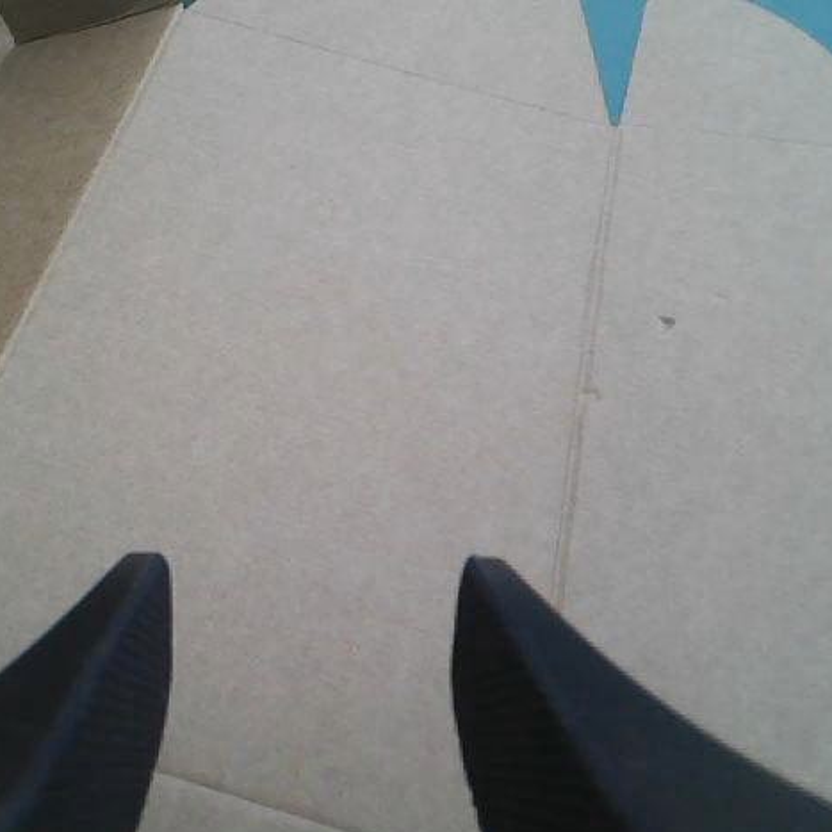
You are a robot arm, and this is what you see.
distance, fingertips to the flat lid board near (323, 303) (m) = 0.203
